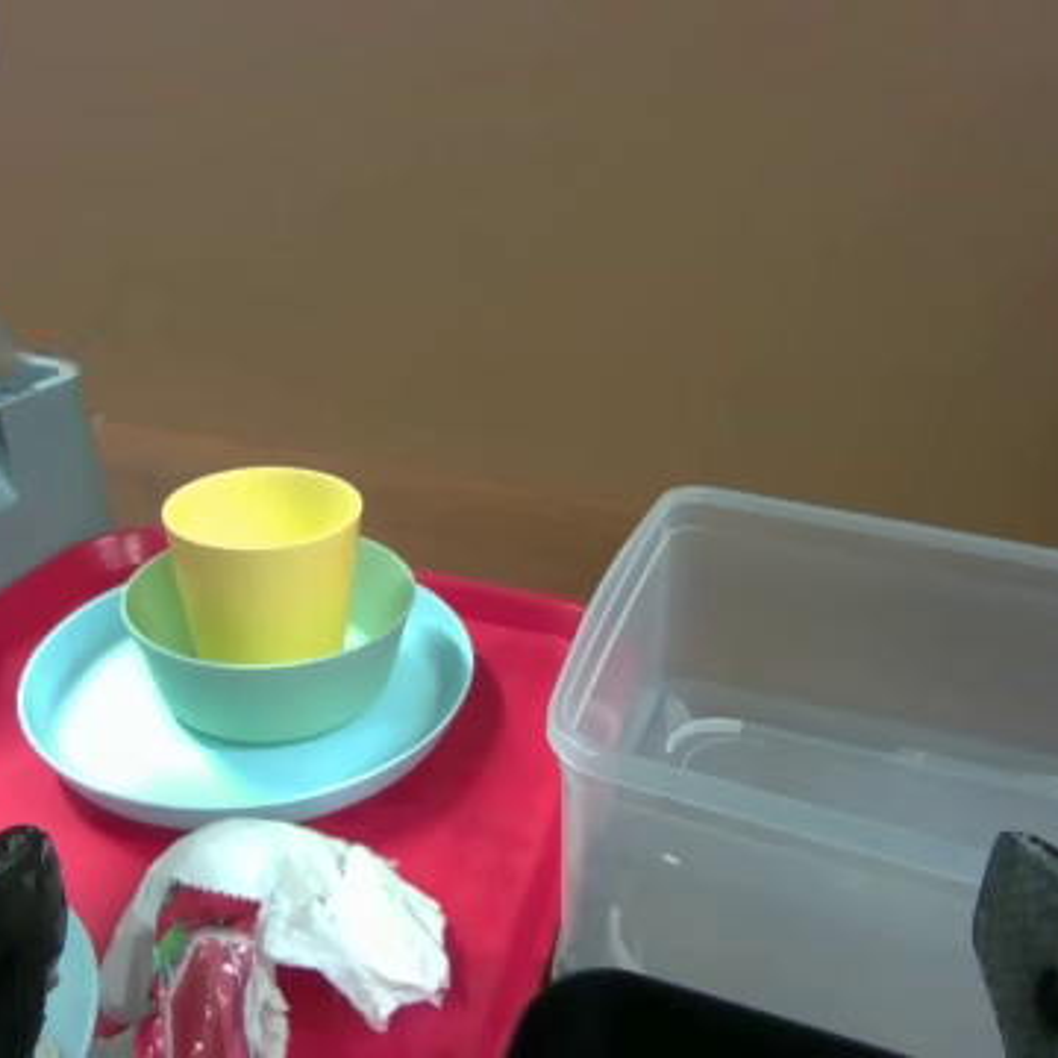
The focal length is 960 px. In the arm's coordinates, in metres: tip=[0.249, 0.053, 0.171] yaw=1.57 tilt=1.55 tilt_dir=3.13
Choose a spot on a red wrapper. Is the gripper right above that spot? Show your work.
Red wrapper: pixel (201, 1003)
Where the gripper would land: below the picture
Offset right in the picture ≈ -0.071 m
Offset up in the picture ≈ 0.094 m
Picture right, in the arm's axes = (cos(yaw), sin(yaw)) = (cos(1.57), sin(1.57)) = (0.001, 1.000)
Picture up, in the arm's axes = (-sin(yaw), cos(yaw)) = (-1.000, 0.001)
Move = offset right × picture right + offset up × picture up = -0.071 × (0.001, 1.000) + 0.094 × (-1.000, 0.001) = (-0.094, -0.071) m
Target = tip + move = (0.249, 0.053) + (-0.094, -0.071) = (0.155, -0.018) m
Length of the move = √((-0.094)² + (-0.071)²) = 0.118 m
Lined up (within 0.02 m)? 0.118 ≥ 0.02, so no
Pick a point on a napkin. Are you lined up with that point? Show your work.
Napkin: pixel (339, 912)
Where the gripper would land: below the picture
Offset right in the picture ≈ -0.044 m
Offset up in the picture ≈ 0.136 m
Picture right, in the arm's axes = (cos(yaw), sin(yaw)) = (cos(1.57), sin(1.57)) = (0.001, 1.000)
Picture up, in the arm's axes = (-sin(yaw), cos(yaw)) = (-1.000, 0.001)
Move = offset right × picture right + offset up × picture up = -0.044 × (0.001, 1.000) + 0.136 × (-1.000, 0.001) = (-0.136, -0.044) m
Target = tip + move = (0.249, 0.053) + (-0.136, -0.044) = (0.113, 0.009) m
Length of the move = √((-0.136)² + (-0.044)²) = 0.143 m
Lined up (within 0.02 m)? 0.143 ≥ 0.02, so no
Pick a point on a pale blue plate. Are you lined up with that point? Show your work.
Pale blue plate: pixel (221, 762)
Where the gripper would land: below the picture
Offset right in the picture ≈ -0.104 m
Offset up in the picture ≈ 0.222 m
Picture right, in the arm's axes = (cos(yaw), sin(yaw)) = (cos(1.57), sin(1.57)) = (0.001, 1.000)
Picture up, in the arm's axes = (-sin(yaw), cos(yaw)) = (-1.000, 0.001)
Move = offset right × picture right + offset up × picture up = -0.104 × (0.001, 1.000) + 0.222 × (-1.000, 0.001) = (-0.222, -0.104) m
Target = tip + move = (0.249, 0.053) + (-0.222, -0.104) = (0.027, -0.051) m
Length of the move = √((-0.222)² + (-0.104)²) = 0.245 m
Lined up (within 0.02 m)? 0.245 ≥ 0.02, so no
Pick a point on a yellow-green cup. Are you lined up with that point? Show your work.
Yellow-green cup: pixel (260, 553)
Where the gripper would land: below the picture
Offset right in the picture ≈ -0.090 m
Offset up in the picture ≈ 0.241 m
Picture right, in the arm's axes = (cos(yaw), sin(yaw)) = (cos(1.57), sin(1.57)) = (0.001, 1.000)
Picture up, in the arm's axes = (-sin(yaw), cos(yaw)) = (-1.000, 0.001)
Move = offset right × picture right + offset up × picture up = -0.090 × (0.001, 1.000) + 0.241 × (-1.000, 0.001) = (-0.241, -0.090) m
Target = tip + move = (0.249, 0.053) + (-0.241, -0.090) = (0.008, -0.037) m
Length of the move = √((-0.241)² + (-0.090)²) = 0.257 m
Lined up (within 0.02 m)? 0.257 ≥ 0.02, so no
